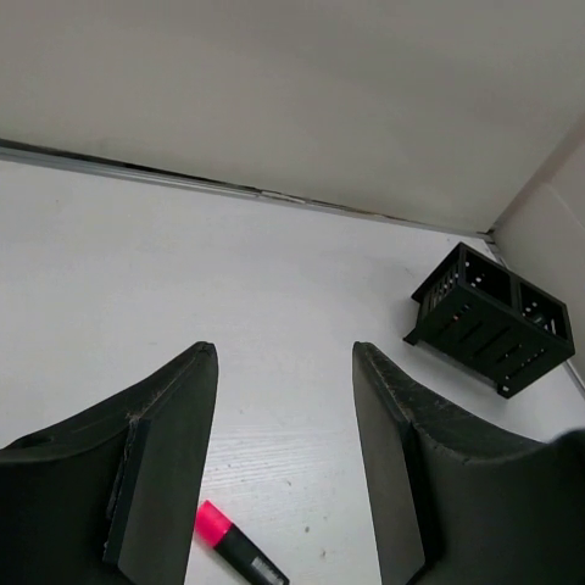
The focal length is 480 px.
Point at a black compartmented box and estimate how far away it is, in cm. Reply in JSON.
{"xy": [486, 317], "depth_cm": 62.3}
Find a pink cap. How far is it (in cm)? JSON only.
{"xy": [213, 524], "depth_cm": 41.6}
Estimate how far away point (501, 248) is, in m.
1.04
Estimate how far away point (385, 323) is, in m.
0.70
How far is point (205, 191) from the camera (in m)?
0.72
